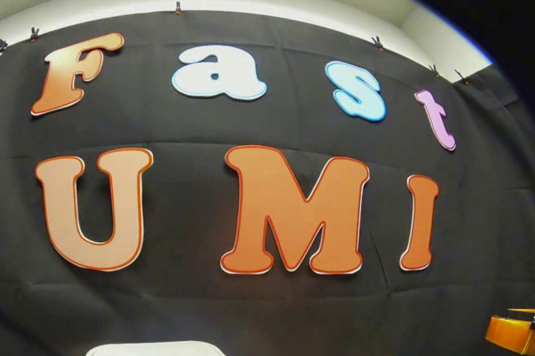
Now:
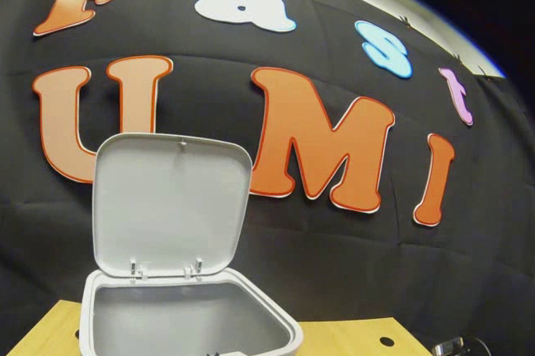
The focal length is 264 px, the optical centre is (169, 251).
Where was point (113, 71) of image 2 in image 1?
[102, 163]
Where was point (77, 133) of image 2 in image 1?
[77, 224]
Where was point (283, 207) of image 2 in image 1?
[265, 280]
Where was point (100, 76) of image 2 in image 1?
[92, 167]
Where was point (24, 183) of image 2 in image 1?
[34, 264]
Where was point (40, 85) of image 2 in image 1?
[42, 173]
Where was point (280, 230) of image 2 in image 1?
[266, 301]
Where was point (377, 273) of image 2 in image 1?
[369, 325]
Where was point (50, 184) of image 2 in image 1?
[57, 267]
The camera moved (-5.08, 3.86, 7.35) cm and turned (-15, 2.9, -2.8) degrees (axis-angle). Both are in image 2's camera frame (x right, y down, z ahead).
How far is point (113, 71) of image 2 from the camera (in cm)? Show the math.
Same point in image 1: (102, 163)
Lens distortion: too large to triangulate
Estimated depth ≈ 40.8 cm
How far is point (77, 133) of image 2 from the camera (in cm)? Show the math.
Same point in image 1: (77, 224)
Lens distortion: too large to triangulate
Estimated depth ≈ 48.9 cm
